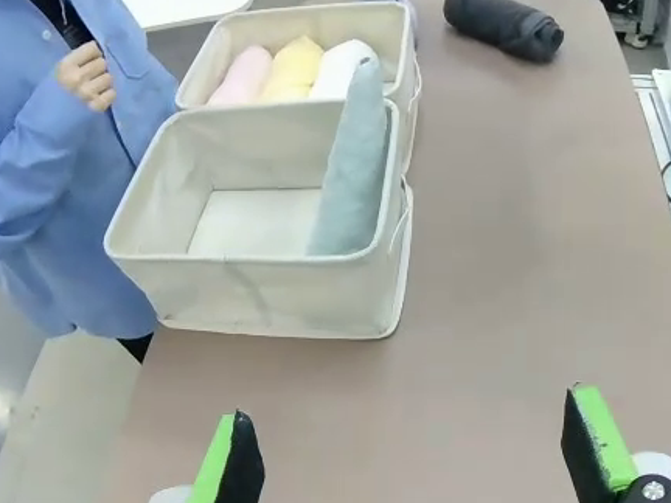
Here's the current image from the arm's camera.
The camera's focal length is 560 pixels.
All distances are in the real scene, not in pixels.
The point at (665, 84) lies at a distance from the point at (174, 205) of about 92.0 centimeters.
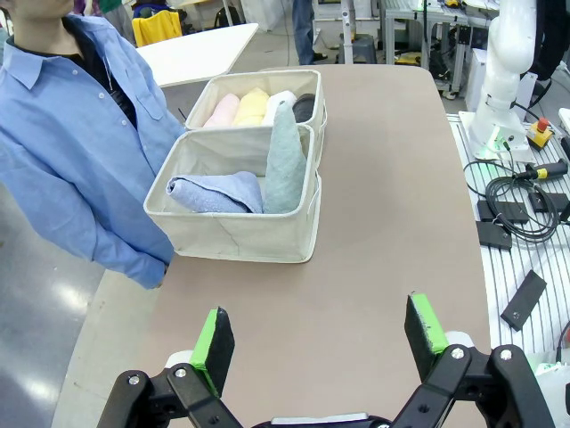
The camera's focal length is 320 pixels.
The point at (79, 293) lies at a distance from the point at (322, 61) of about 275.2 centimeters.
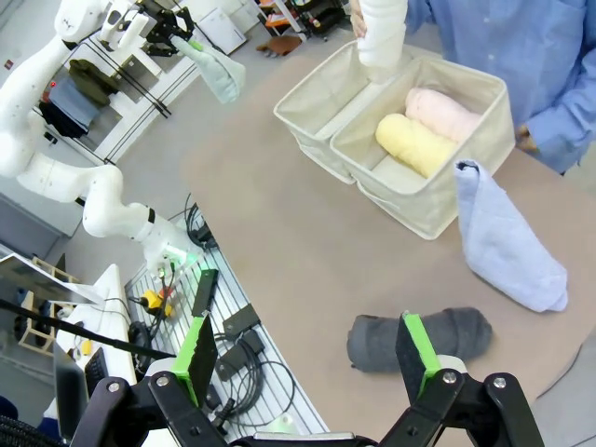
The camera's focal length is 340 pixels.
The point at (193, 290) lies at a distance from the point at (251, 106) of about 63.6 centimeters.
